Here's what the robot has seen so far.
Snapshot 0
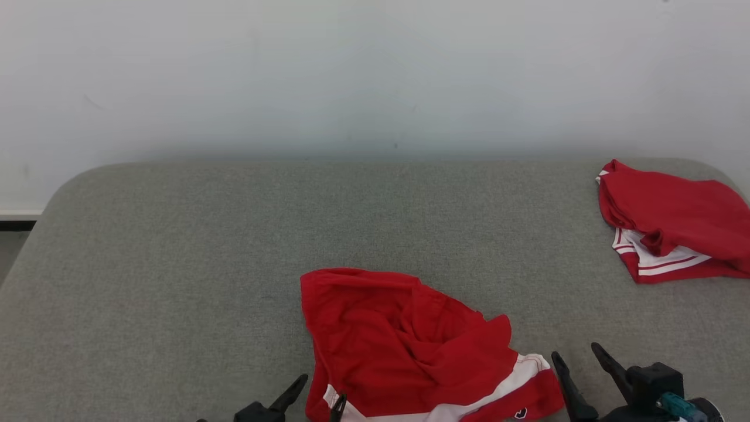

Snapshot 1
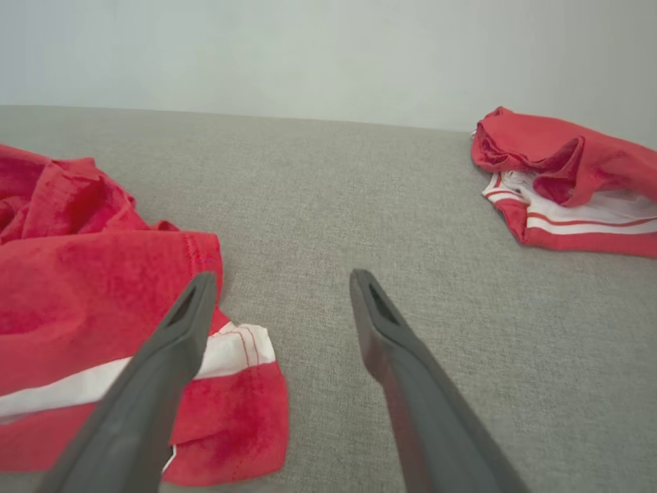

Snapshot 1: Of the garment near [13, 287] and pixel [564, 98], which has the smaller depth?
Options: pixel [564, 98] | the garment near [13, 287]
the garment near [13, 287]

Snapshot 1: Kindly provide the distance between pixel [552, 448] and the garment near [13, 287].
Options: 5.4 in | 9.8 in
9.8 in

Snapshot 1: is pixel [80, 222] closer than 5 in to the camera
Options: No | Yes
No

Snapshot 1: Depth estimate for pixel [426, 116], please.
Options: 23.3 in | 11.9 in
23.3 in

